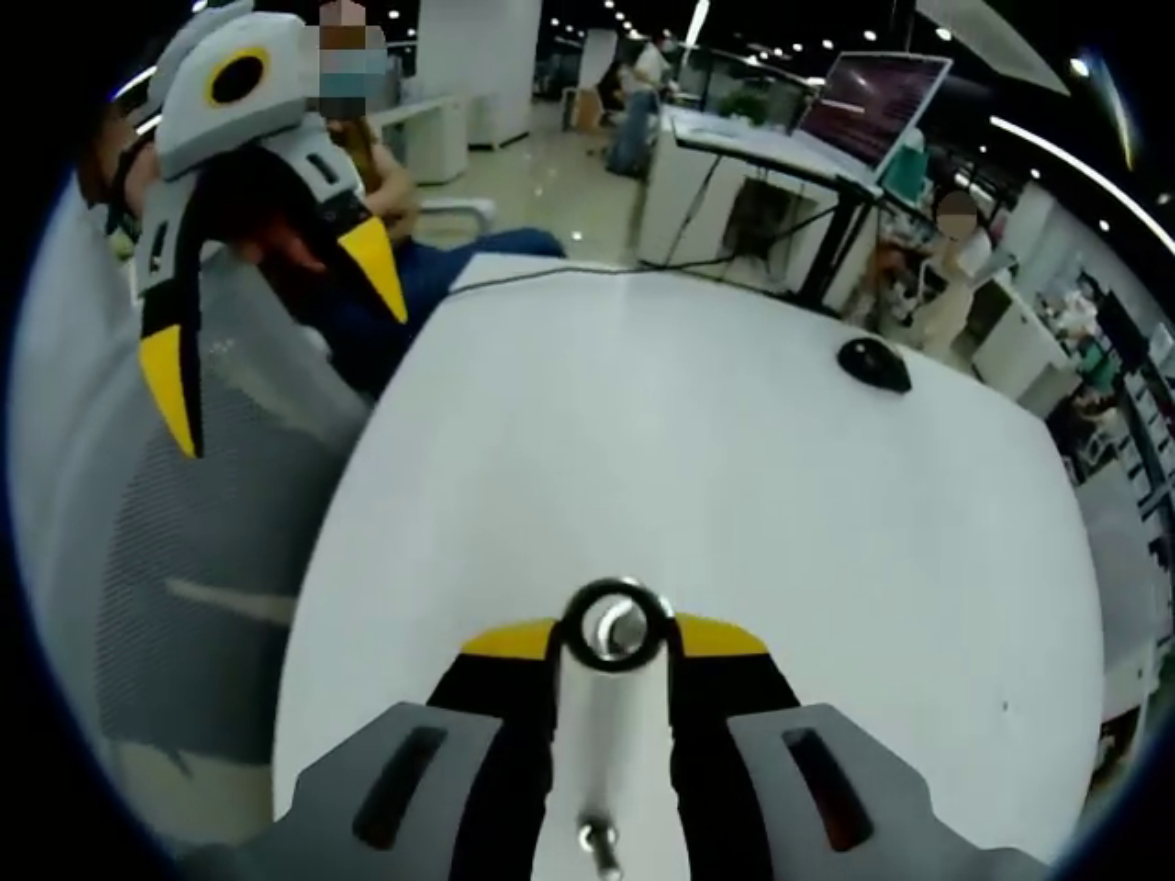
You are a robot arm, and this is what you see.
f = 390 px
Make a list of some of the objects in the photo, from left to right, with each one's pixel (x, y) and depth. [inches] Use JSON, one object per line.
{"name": "white desk", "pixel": [678, 173], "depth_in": 64.1}
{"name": "black computer mouse", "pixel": [869, 360], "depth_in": 13.4}
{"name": "white desk", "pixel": [918, 566], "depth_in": 9.1}

